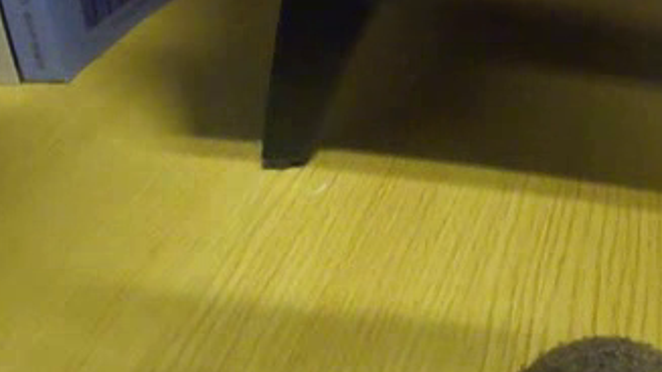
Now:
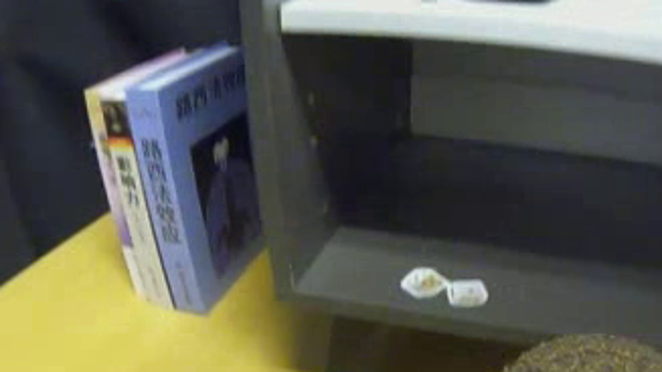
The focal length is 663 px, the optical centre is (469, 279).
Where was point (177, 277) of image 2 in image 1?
[21, 22]
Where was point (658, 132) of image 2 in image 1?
out of view
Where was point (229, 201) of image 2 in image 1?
out of view
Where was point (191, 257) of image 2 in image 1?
out of view
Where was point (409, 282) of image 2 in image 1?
out of view
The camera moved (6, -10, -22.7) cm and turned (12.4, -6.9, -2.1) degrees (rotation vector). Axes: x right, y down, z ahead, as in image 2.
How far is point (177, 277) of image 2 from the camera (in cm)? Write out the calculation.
Match in image 1: (21, 22)
Lens distortion: too large to triangulate
Depth by eye ~ 57.6 cm
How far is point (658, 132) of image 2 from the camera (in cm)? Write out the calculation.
Match in image 1: out of view, so can't triangulate
Depth by eye ~ 61.0 cm
